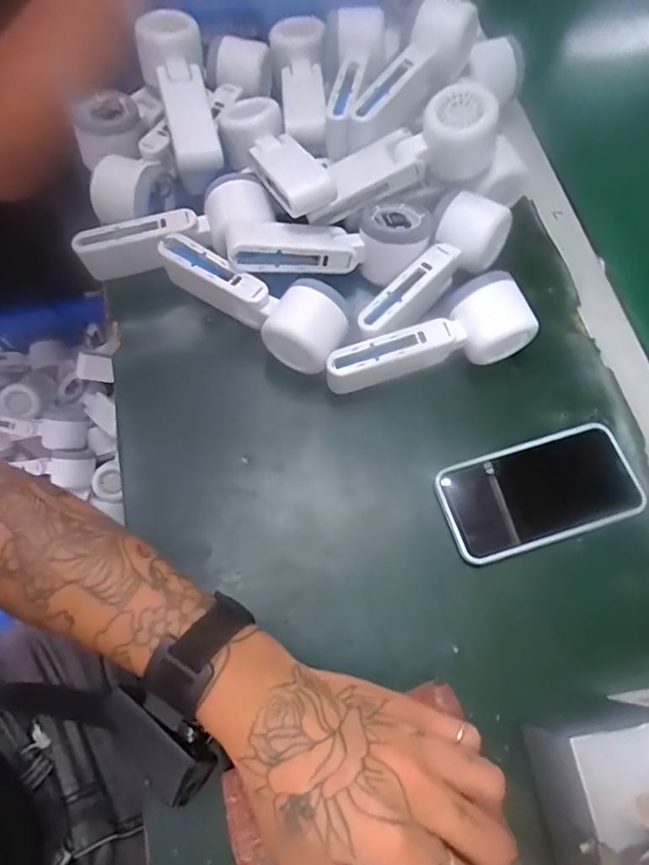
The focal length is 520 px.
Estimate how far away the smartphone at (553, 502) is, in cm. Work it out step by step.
Edges: (448, 524), (627, 463)
Physical size across the line of sight ≈ 14.1 cm
Size in pixels = √((627 − 448)² + (524 − 463)²) = 189 px
Depth = focal length × physical size / size in pixels = 520 × 14.1 / 189 = 38.8 cm
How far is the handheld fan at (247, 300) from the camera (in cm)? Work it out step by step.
Edges: (168, 236), (337, 348)
Physical size across the line of sight ≈ 16.6 cm
Size in pixels = √((337 − 168)² + (348 − 236)²) = 203 px
Depth = focal length × physical size / size in pixels = 520 × 16.6 / 203 = 42.5 cm
